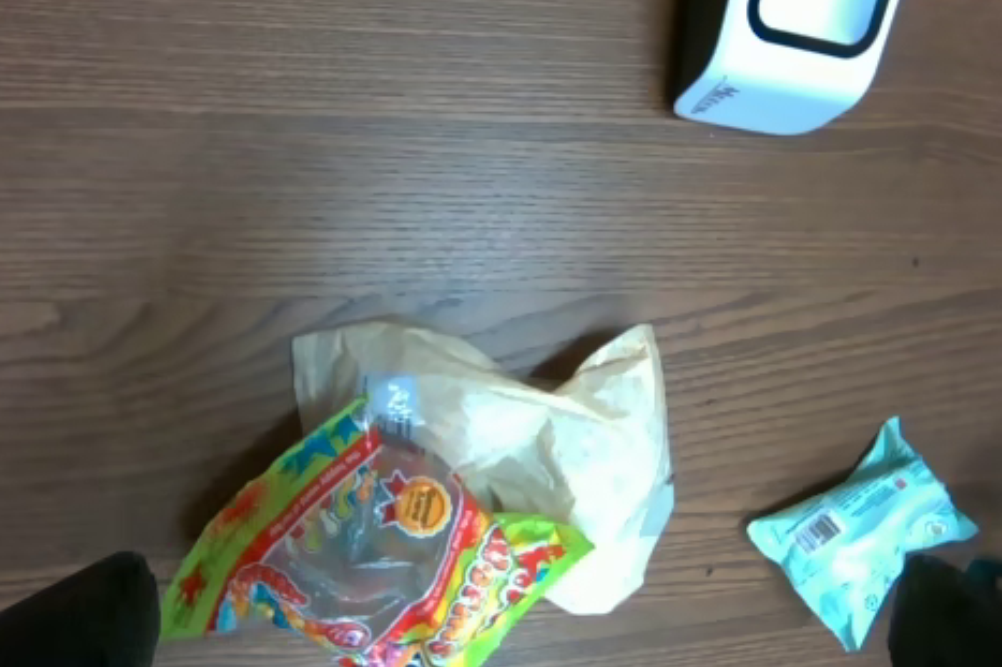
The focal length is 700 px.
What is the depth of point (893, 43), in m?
0.422
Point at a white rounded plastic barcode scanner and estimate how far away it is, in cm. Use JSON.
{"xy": [784, 37], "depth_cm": 33.1}
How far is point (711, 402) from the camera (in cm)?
40.4
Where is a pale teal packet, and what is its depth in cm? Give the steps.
Location: (837, 539)
Edges: (796, 591), (940, 484)
Apparent size = sqrt((940 - 796)^2 + (591 - 484)^2) = 179 px
Actual size ≈ 10.8 cm
Depth = focal length * actual size / apparent size = 700 * 10.8 / 179 = 42.2 cm
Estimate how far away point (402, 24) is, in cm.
35.1
